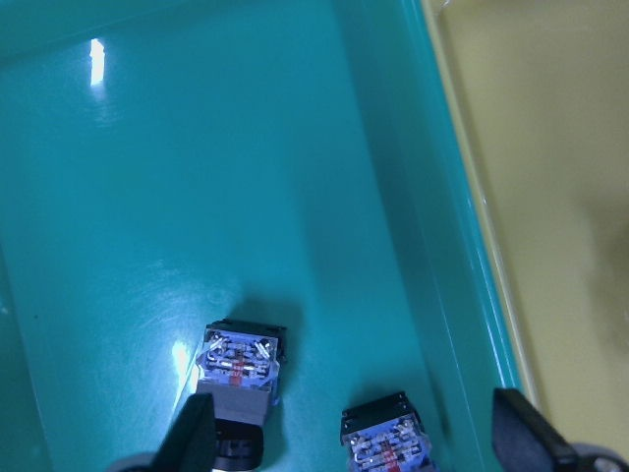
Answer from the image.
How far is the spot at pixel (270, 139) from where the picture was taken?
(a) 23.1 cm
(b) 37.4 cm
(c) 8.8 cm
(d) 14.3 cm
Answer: a
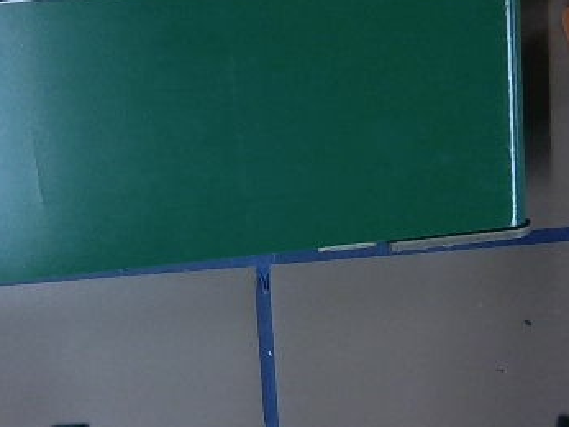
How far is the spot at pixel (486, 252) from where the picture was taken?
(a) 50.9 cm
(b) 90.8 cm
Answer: a
